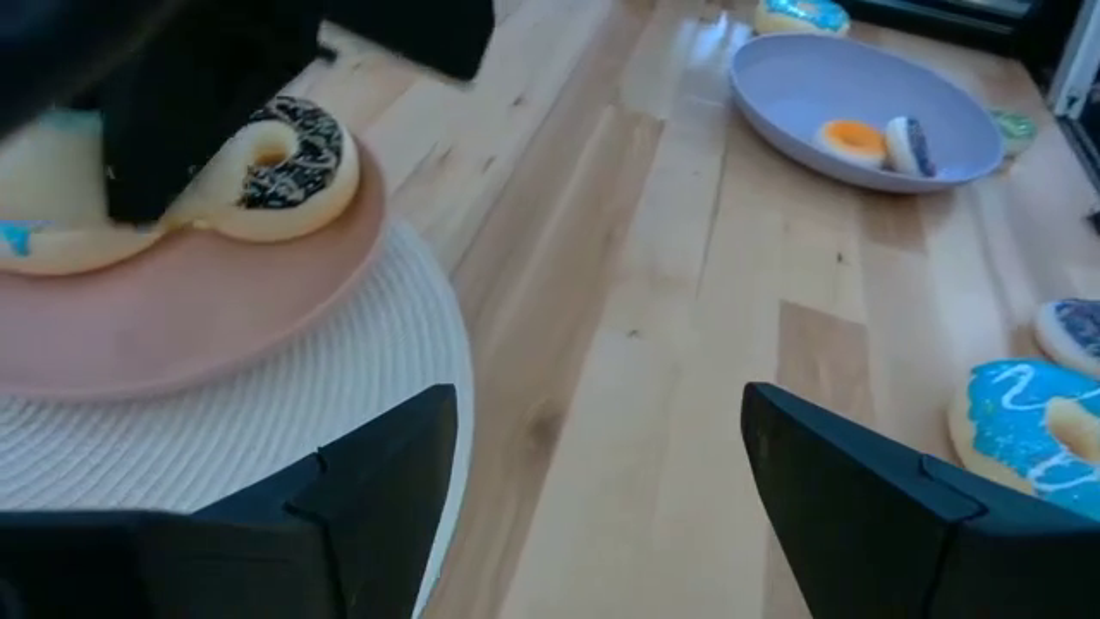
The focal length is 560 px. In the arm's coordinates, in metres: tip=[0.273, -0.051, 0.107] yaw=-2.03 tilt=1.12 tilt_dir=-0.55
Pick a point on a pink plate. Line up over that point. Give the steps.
Pink plate: at (205, 318)
Where the gripper would land: (529, 595)
Offset right in the image ~ -0.141 m
Offset up in the image ~ 0.099 m
Image right, in the arm's axes = (cos(yaw), sin(yaw)) = (cos(-2.03), sin(-2.03)) = (-0.443, -0.896)
Image up, in the arm's axes = (-sin(yaw), cos(yaw)) = (0.896, -0.443)
Move = offset right * image right + offset up * image up = -0.141 * (-0.443, -0.896) + 0.099 * (0.896, -0.443) = (0.151, 0.082) m
Target = tip + move = (0.273, -0.051) + (0.151, 0.082) = (0.424, 0.031) m
Distance to move = sqrt(0.151**2 + 0.082**2) = 0.172 m
Already lined up (within 0.02 m)? 0.172 >= 0.02, so no
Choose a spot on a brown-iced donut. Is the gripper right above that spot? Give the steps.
Brown-iced donut: at (275, 164)
Where the gripper would land: (529, 595)
Offset right in the image ~ -0.129 m
Offset up in the image ~ 0.166 m
Image right, in the arm's axes = (cos(yaw), sin(yaw)) = (cos(-2.03), sin(-2.03)) = (-0.443, -0.896)
Image up, in the arm's axes = (-sin(yaw), cos(yaw)) = (0.896, -0.443)
Move = offset right * image right + offset up * image up = -0.129 * (-0.443, -0.896) + 0.166 * (0.896, -0.443) = (0.206, 0.042) m
Target = tip + move = (0.273, -0.051) + (0.206, 0.042) = (0.479, -0.009) m
Distance to move = sqrt(0.206**2 + 0.042**2) = 0.210 m
Lined up (within 0.02 m)? 0.210 >= 0.02, so no
